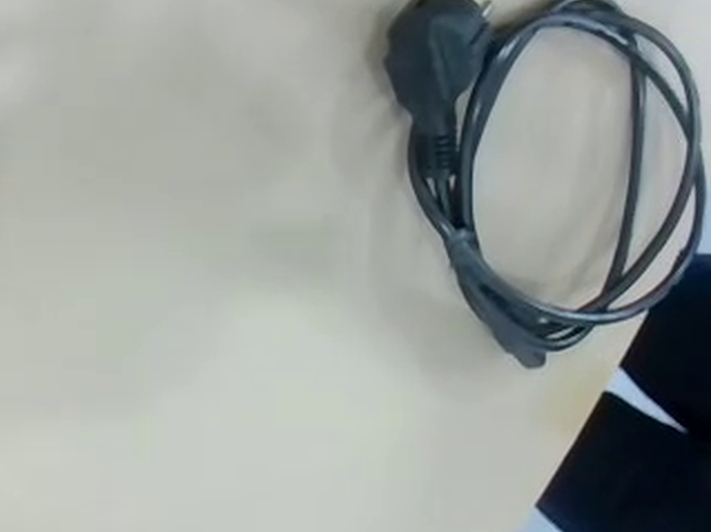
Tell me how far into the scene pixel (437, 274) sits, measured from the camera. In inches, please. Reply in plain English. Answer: 12.7 inches, roughly.
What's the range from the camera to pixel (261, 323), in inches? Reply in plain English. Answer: Pixel (261, 323) sits about 12.1 inches away.
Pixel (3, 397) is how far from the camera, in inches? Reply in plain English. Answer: Pixel (3, 397) sits about 11.4 inches away.
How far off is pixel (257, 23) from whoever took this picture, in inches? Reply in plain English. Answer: 11.1 inches from the camera.
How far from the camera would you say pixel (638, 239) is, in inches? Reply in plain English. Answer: The camera is 13.5 inches from pixel (638, 239).
